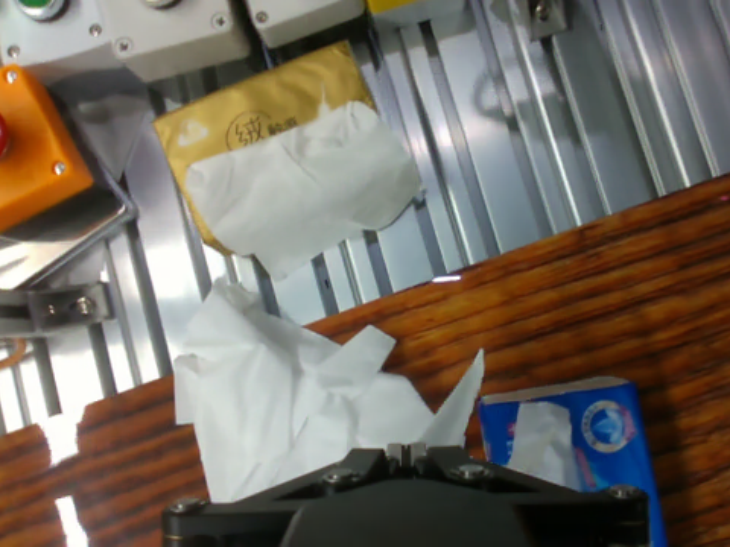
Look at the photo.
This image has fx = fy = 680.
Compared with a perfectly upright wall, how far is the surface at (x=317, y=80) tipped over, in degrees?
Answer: 86
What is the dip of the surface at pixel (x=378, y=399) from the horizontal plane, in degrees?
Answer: 16
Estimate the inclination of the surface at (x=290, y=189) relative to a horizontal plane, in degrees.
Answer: 17
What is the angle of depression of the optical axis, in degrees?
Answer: 82
